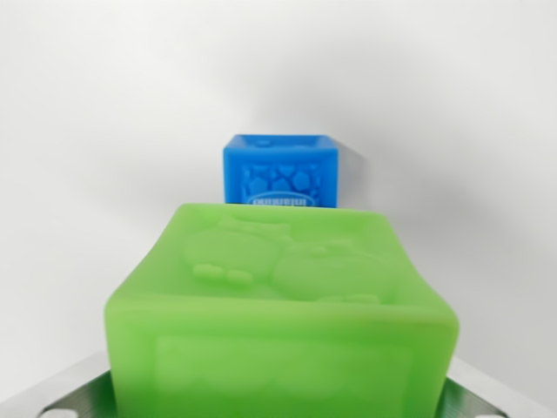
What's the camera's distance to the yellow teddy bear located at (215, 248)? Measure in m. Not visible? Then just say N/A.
N/A
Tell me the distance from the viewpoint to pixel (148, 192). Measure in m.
0.262
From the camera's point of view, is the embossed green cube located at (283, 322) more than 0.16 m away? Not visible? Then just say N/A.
No
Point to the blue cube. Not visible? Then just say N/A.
(279, 170)
